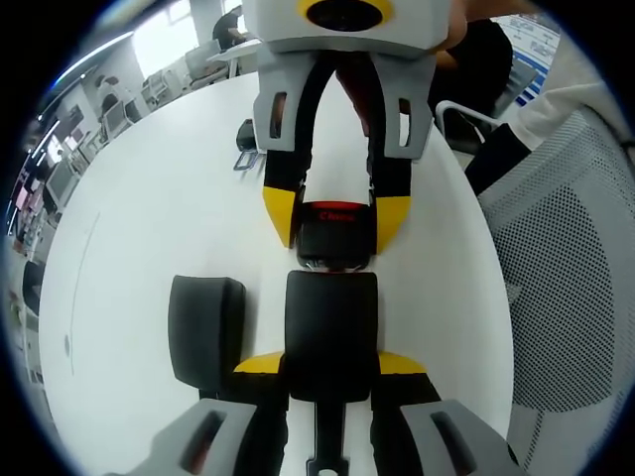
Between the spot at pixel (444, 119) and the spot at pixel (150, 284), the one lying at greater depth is the spot at pixel (444, 119).
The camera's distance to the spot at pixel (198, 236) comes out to 16 cm.
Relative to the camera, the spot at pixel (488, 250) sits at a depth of 15 cm.
